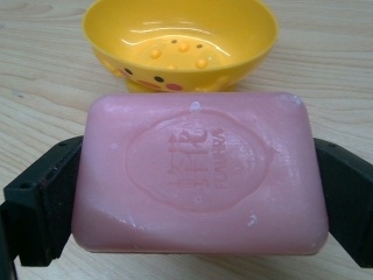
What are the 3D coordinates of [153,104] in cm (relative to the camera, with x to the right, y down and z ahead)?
(-1.1, -1.2, 8.2)

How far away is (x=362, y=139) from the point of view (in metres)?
0.159

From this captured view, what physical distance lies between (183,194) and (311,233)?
0.120ft

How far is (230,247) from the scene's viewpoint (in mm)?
70

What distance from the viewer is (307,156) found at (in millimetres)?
78

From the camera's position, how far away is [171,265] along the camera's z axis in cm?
14.4

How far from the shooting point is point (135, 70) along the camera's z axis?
0.142 m

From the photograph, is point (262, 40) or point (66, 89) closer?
point (262, 40)

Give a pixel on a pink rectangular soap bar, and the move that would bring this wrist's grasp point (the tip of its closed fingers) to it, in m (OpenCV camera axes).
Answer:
(200, 175), offset (0.002, 0.004, -0.038)

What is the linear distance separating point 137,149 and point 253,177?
0.116 ft

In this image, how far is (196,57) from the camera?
17.6 cm

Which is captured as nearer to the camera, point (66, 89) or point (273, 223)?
point (273, 223)

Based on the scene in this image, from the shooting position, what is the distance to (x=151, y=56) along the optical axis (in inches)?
7.17

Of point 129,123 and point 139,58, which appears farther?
point 139,58

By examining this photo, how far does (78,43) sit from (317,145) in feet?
0.778

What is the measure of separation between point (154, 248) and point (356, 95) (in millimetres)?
168

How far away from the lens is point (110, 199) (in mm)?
74

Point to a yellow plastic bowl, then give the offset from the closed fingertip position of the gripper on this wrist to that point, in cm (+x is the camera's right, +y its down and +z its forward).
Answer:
(182, 44), offset (-0.5, -7.5, 7.0)

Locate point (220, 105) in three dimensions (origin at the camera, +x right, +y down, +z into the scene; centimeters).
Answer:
(1.1, -1.1, 8.2)
